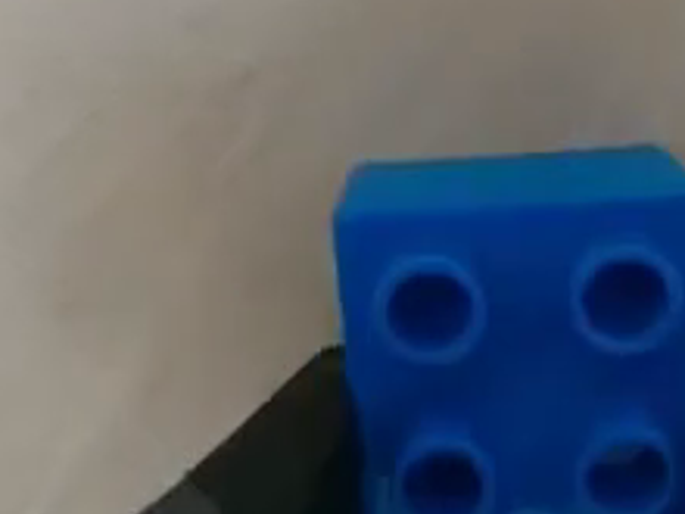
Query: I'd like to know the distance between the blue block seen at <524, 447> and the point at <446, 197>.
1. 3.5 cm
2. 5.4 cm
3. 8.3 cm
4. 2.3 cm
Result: 4. 2.3 cm
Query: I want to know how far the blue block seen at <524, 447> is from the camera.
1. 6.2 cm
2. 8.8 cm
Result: 2. 8.8 cm
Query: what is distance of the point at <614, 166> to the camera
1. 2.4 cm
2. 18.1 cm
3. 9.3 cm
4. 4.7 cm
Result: 3. 9.3 cm
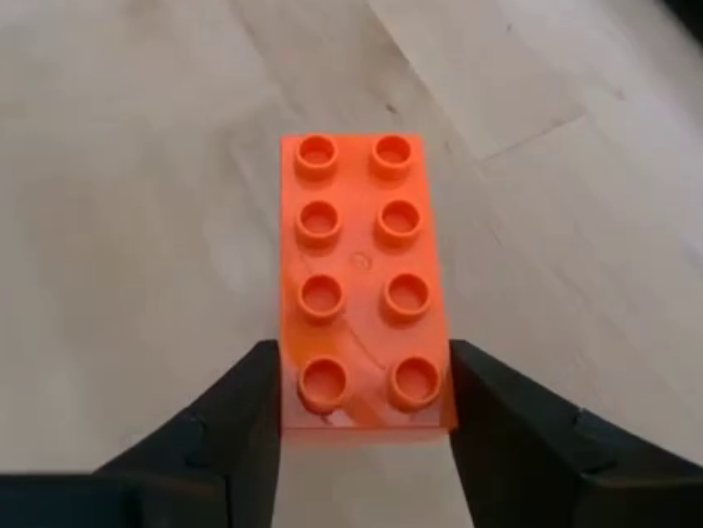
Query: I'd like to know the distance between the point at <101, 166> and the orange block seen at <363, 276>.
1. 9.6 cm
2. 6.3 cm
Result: 1. 9.6 cm
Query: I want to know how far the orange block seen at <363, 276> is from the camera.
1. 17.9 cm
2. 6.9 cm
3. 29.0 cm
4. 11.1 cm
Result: 4. 11.1 cm
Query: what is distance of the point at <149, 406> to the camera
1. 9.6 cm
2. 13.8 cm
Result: 2. 13.8 cm
